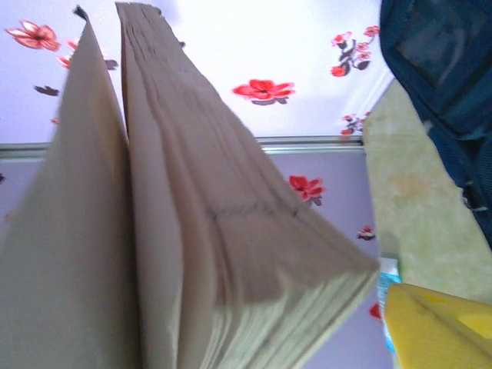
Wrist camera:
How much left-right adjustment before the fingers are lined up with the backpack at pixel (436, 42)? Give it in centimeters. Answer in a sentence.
The sideways correction needed to align the end effector with the backpack at pixel (436, 42) is 18.6 cm right.
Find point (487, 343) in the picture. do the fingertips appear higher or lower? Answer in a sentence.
In the picture, the fingertips appear higher than point (487, 343).
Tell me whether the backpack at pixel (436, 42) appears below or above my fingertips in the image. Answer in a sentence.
In the image, the backpack at pixel (436, 42) is above the fingertips.
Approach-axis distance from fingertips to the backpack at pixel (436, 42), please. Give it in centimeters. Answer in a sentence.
Looking down the gripper's axis, the fingertips are behind the backpack at pixel (436, 42) by 25.9 cm.
